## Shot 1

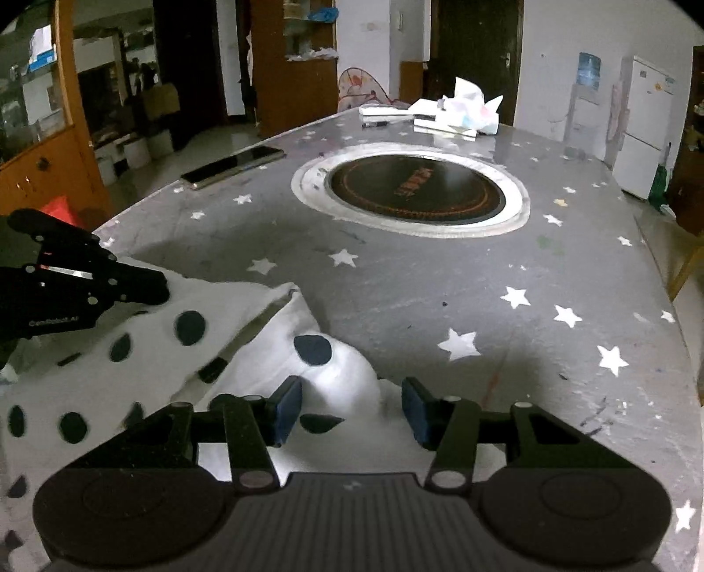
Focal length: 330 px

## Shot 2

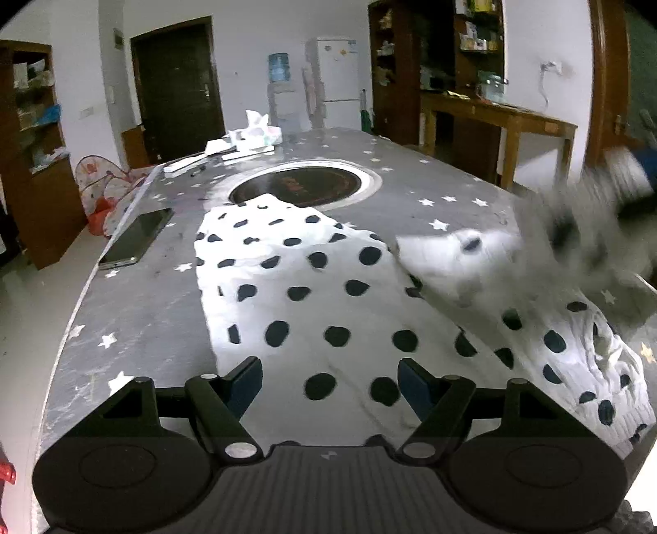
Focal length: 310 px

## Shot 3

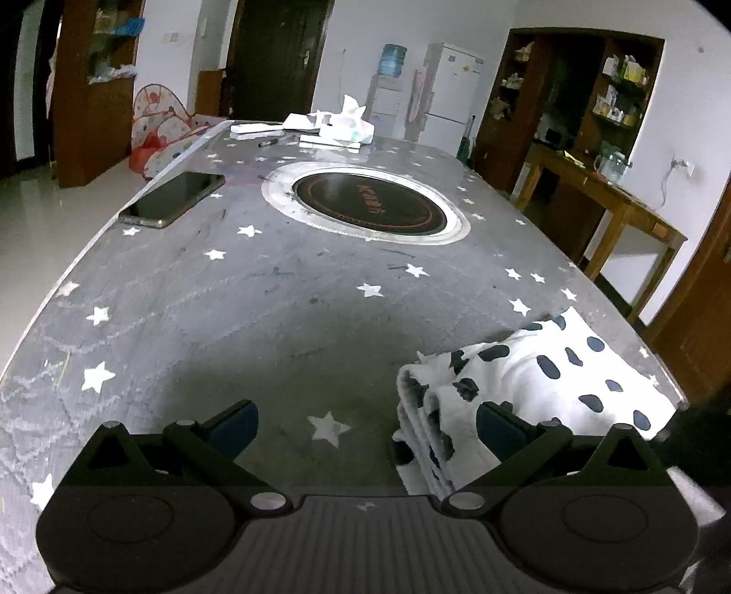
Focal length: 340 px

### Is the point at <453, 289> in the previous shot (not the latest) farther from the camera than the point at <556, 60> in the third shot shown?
Nope.

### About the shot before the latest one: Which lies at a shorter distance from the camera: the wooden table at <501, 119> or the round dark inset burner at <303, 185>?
The round dark inset burner.

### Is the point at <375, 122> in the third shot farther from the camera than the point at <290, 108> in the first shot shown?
Yep.

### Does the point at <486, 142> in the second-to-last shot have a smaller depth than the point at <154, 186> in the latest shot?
Nope.

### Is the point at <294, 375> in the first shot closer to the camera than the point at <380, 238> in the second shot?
Yep.

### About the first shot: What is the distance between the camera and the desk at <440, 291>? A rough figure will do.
About 10 inches.

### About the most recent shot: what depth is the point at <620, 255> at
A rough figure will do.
About 73 inches.

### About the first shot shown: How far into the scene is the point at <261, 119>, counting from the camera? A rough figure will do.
About 103 inches.

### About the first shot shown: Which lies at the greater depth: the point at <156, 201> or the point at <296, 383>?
The point at <156, 201>.

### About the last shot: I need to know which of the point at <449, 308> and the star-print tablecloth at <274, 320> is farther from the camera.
The point at <449, 308>.

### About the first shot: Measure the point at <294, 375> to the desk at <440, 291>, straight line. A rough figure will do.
About 6 inches.

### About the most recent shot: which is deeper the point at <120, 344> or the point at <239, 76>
The point at <239, 76>.

